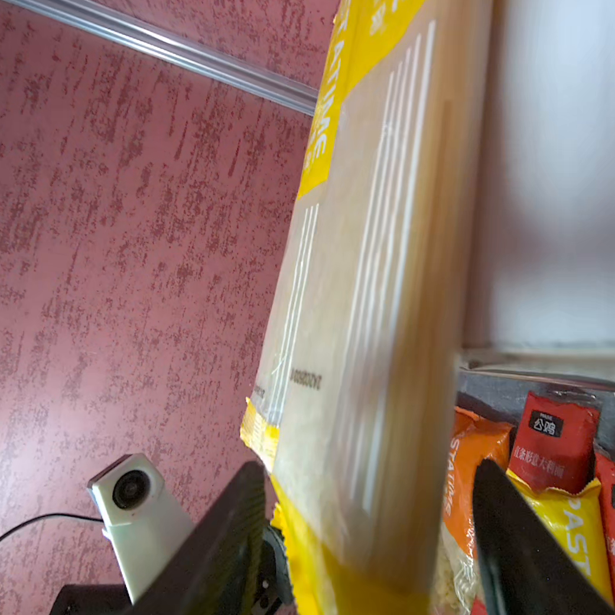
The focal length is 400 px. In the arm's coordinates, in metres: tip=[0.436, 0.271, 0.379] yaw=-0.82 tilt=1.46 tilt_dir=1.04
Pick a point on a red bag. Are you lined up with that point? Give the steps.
Red bag: at (552, 455)
Where the gripper would land if it went straight down: (358, 484)
Error right in the picture ≈ -0.237 m, after correcting for the viewing angle (in raw pixels, the point is right of the landing spot)
Error up in the picture ≈ 0.133 m
Picture right, in the arm's axes = (cos(yaw), sin(yaw)) = (cos(-0.82), sin(-0.82)) = (0.682, -0.731)
Picture up, in the arm's axes = (-sin(yaw), cos(yaw)) = (0.731, 0.682)
Move = error right × picture right + error up × picture up = -0.237 × (0.682, -0.731) + 0.133 × (0.731, 0.682) = (-0.064, 0.264) m
Target = tip + move = (0.436, 0.271) + (-0.064, 0.264) = (0.372, 0.535) m
Distance to move = √((-0.064)² + 0.264²) = 0.272 m
Lined up (within 0.02 m)? 0.272 ≥ 0.02, so no
